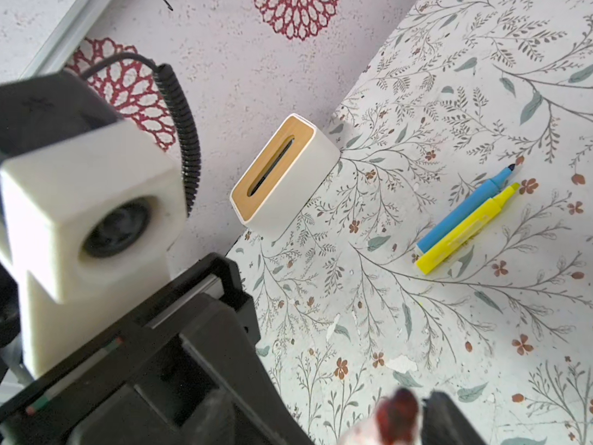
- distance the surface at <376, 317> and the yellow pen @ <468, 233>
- 124 mm
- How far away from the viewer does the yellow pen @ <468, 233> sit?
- 337 mm
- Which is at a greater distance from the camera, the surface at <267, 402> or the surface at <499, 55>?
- The surface at <499, 55>
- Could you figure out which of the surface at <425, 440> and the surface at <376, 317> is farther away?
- The surface at <376, 317>
